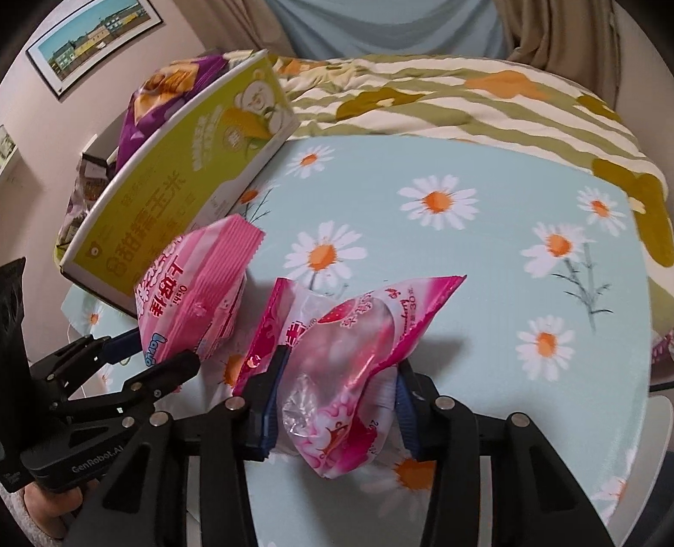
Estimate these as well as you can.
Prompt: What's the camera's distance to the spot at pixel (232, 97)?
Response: 0.198 m

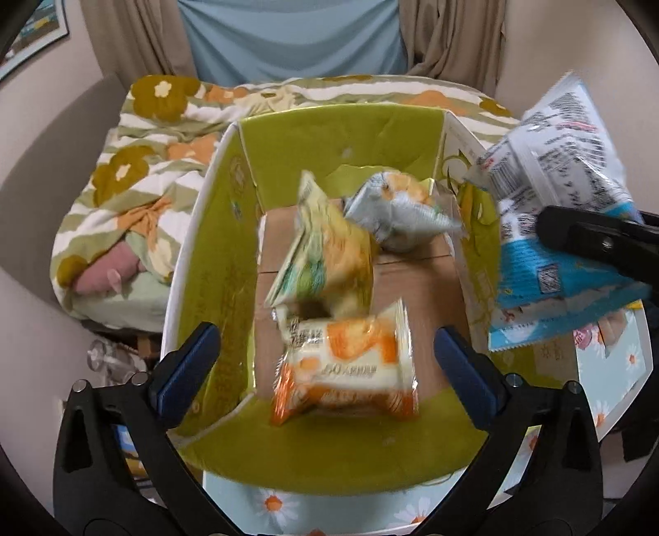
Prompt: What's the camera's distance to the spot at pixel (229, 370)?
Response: 0.174 m

